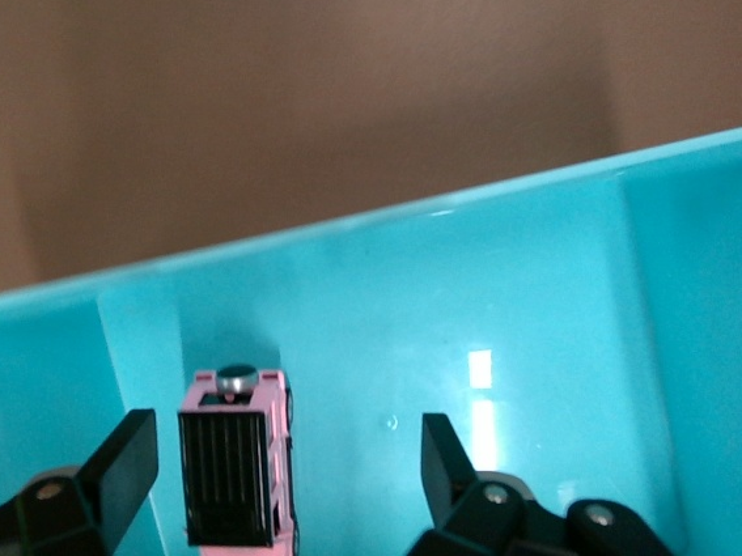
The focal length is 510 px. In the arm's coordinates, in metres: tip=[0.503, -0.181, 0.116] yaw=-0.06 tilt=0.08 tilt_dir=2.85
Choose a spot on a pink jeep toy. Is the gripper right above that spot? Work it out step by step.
Pink jeep toy: at (236, 466)
Where the gripper would land: (322, 330)
Offset right in the image ~ -0.036 m
Offset up in the image ~ -0.049 m
Image right, in the arm's axes = (cos(yaw), sin(yaw)) = (cos(-0.06), sin(-0.06)) = (0.998, -0.060)
Image up, in the arm's axes = (-sin(yaw), cos(yaw)) = (0.060, 0.998)
Move = offset right * image right + offset up * image up = -0.036 * (0.998, -0.060) + (-0.049) * (0.060, 0.998) = (-0.039, -0.047) m
Goal = tip + move = (0.503, -0.181) + (-0.039, -0.047) = (0.464, -0.228) m
Length of the move = sqrt((-0.039)**2 + (-0.047)**2) = 0.061 m
Lined up (within 0.02 m)? 0.061 >= 0.02, so no
